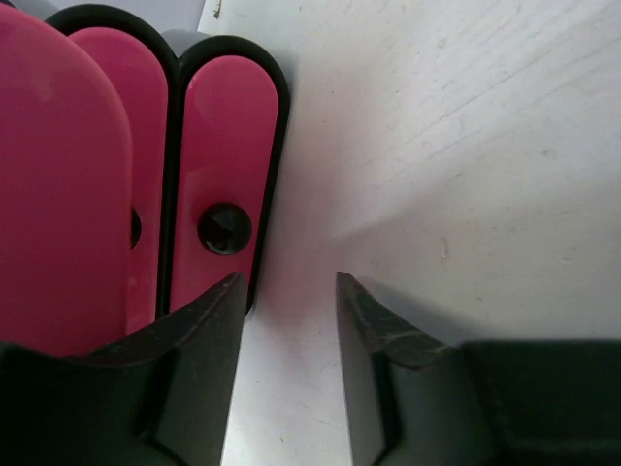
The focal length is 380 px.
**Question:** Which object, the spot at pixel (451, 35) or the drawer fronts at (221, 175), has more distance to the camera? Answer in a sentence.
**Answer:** It would be the drawer fronts at (221, 175).

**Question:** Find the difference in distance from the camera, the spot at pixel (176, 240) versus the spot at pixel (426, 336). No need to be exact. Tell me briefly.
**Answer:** By about 147 mm.

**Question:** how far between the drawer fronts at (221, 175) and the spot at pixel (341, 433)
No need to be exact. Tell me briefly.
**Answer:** About 150 mm, straight-line.

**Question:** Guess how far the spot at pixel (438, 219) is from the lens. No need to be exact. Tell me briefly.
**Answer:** Looks like 120 mm.

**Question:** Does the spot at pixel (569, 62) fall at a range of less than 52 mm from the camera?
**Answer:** No.

